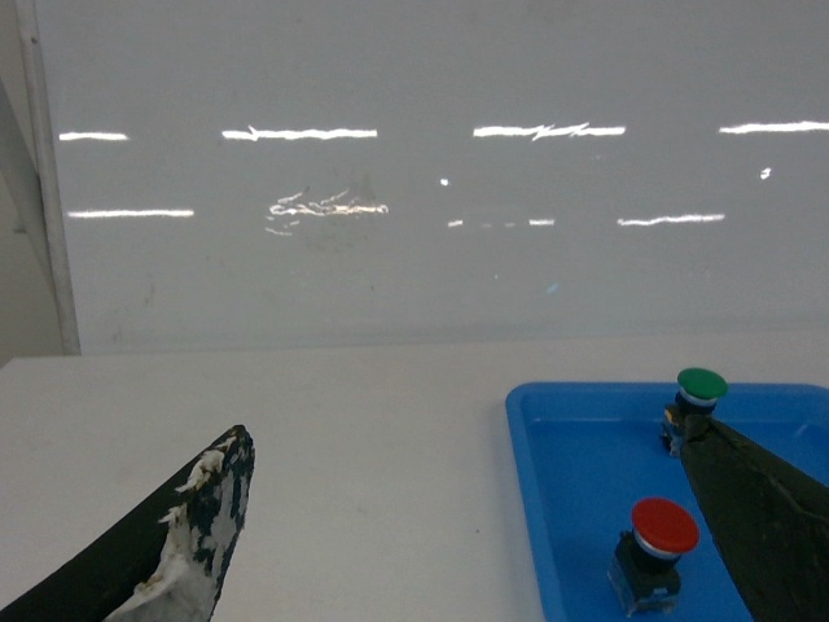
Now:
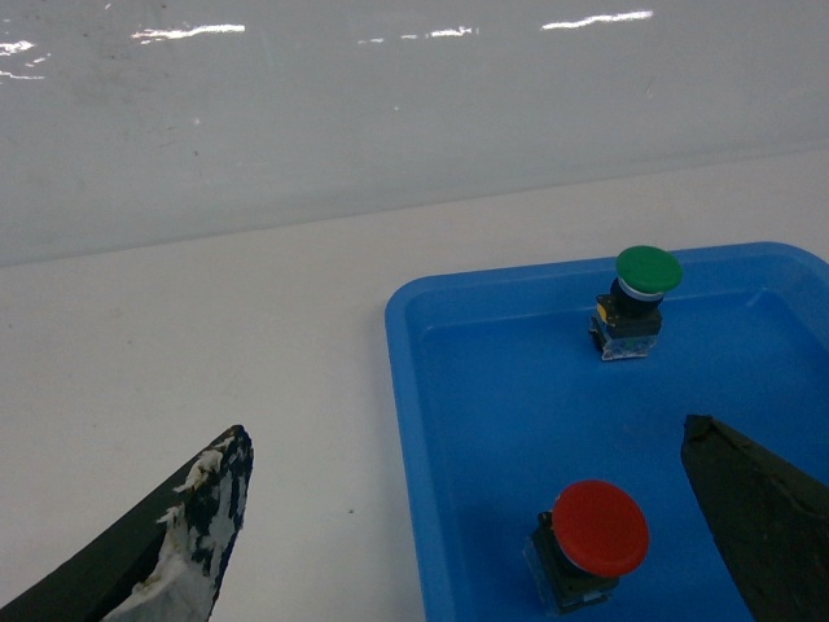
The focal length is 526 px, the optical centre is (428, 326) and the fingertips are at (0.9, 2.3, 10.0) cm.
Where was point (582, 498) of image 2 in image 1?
[652, 508]
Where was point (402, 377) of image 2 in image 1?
[521, 442]
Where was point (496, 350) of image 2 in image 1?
[588, 440]
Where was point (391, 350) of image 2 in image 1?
[511, 427]
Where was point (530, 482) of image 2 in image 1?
[612, 531]
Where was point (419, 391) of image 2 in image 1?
[533, 454]
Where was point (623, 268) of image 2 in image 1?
[683, 380]
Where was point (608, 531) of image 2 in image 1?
[670, 529]
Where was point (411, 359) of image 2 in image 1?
[527, 432]
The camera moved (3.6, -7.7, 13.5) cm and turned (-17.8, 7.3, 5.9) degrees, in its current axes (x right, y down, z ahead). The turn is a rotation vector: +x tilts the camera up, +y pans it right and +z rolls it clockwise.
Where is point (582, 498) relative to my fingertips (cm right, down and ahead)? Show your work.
Same point in image 1: (652, 508)
Lens distortion: small
Corrected for the turn = (652, 508) rotated by (17.8, -7.3, -5.9) degrees = (575, 316)
Parallax in y = 316 - 498 = -182 px
Pixels from centre = 316 - 326 = -10 px
Depth = (focal length * move down - pixels from centre * move ahead) / parallax = (526 * (-7.7) - (-10) * 13.5) / (-182) = (-4050.2 - (-135)) / (-182) = -3915.2 / (-182) = 21.5 cm
Right of the camera = (x - centre x) * depth / focal length = (582 - 428) * 21.5 / 526 = 6.3 cm
Down from the camera = (y - centre y) * depth / focal length = (498 - 326) * 21.5 / 526 = 7.0 cm
Offset = (right, down, depth) - fingertips = (6.3, 7.0, 21.5) - (0.9, 2.3, 10.0) = (5.4, 4.7, 11.5) cm
Is that point where the fingertips would close? no
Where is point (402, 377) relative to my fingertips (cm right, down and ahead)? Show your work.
Same point in image 1: (521, 442)
Lens distortion: small
Corrected for the turn = (521, 442) rotated by (17.8, -7.3, -5.9) degrees = (454, 270)
Parallax in y = 270 - 377 = -107 px
Pixels from centre = 270 - 326 = -56 px
Depth = (focal length * move down - pixels from centre * move ahead) / parallax = (526 * (-7.7) - (-56) * 13.5) / (-107) = (-4050.2 - (-756)) / (-107) = -3294.2 / (-107) = 30.8 cm
Right of the camera = (x - centre x) * depth / focal length = (402 - 428) * 30.8 / 526 = -1.5 cm
Down from the camera = (y - centre y) * depth / focal length = (377 - 326) * 30.8 / 526 = 3.0 cm
Offset = (right, down, depth) - fingertips = (-1.5, 3.0, 30.8) - (0.9, 2.3, 10.0) = (-2.4, 0.7, 20.8) cm
Is that point where the fingertips would close? no
